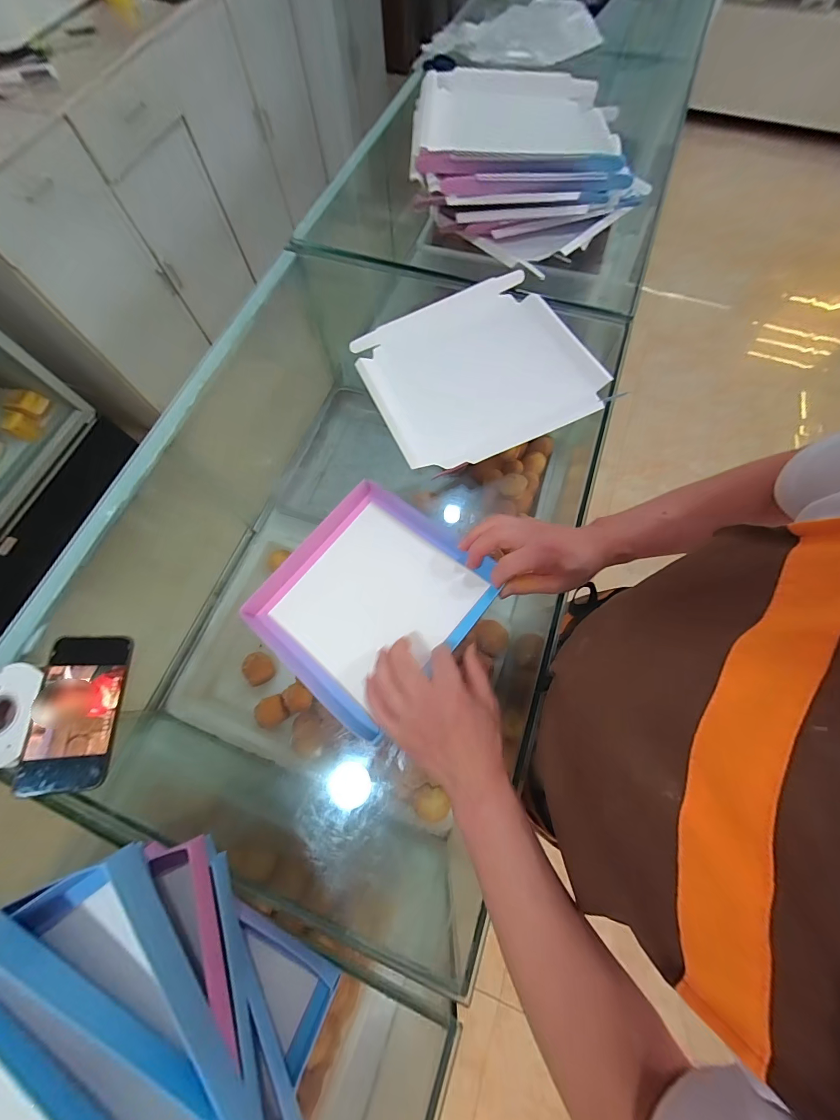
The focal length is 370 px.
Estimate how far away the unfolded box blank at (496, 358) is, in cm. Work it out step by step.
Edge pixels: (382, 419), (574, 336)
Physical size across the line of sight ≈ 32.1 cm
Size in pixels = √((574 − 382)² + (419 − 336)²) = 209 px
Depth = focal length × physical size / size in pixels = 370 × 32.1 / 209 = 56.8 cm
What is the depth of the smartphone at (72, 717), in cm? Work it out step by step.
Edge pixels: (95, 637), (55, 794)
Physical size across the line of sight ≈ 18.0 cm
Size in pixels = √((95 − 55)² + (794 − 637)²) = 162 px
Depth = focal length × physical size / size in pixels = 370 × 18.0 / 162 = 41.1 cm
